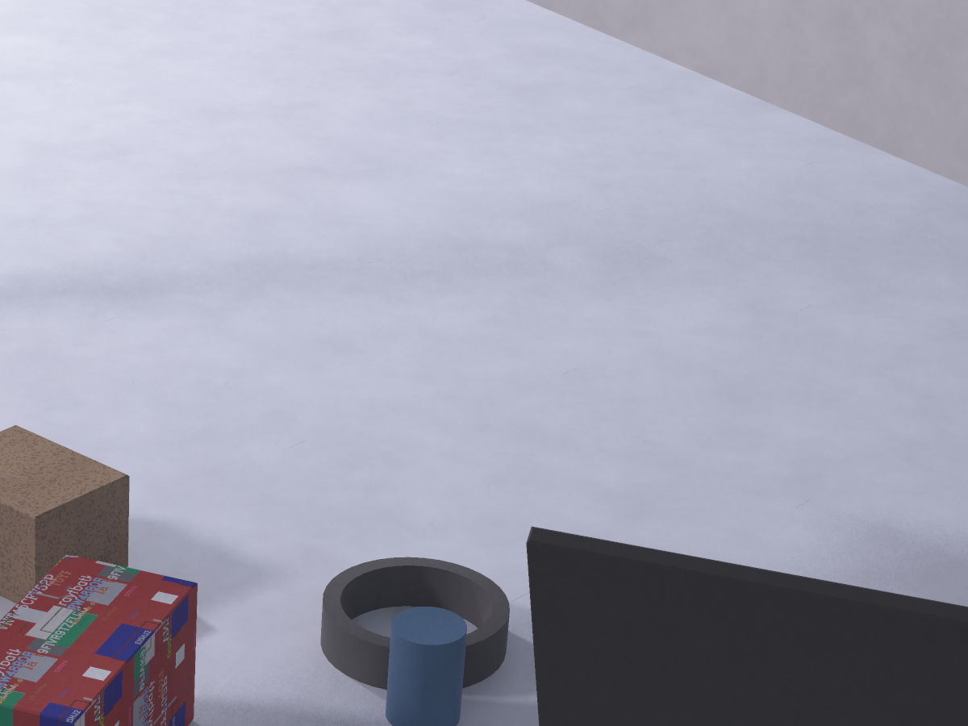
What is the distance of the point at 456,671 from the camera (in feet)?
3.985

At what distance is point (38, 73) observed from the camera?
207.1 centimetres

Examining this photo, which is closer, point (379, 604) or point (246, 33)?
point (379, 604)

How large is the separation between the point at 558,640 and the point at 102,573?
0.264 m

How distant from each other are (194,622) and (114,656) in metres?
0.075

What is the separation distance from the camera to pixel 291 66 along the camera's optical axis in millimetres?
2132

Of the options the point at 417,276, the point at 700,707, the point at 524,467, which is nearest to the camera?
the point at 700,707

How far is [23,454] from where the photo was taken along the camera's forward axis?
1.337m

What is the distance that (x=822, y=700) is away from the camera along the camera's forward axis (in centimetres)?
100.8

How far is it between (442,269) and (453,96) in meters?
0.371

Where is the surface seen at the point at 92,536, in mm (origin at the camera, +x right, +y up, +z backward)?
(-200, -89, -1316)

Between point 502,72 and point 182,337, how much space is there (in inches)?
24.42

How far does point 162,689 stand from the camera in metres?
1.170

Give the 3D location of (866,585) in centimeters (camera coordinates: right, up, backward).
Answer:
(20.6, -12.0, -138.8)

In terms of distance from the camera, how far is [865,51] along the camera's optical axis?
141.06 inches

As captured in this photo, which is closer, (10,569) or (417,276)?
(10,569)

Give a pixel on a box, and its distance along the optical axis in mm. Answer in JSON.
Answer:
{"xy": [56, 510], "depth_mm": 1287}

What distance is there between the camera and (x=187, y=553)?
1.366 m
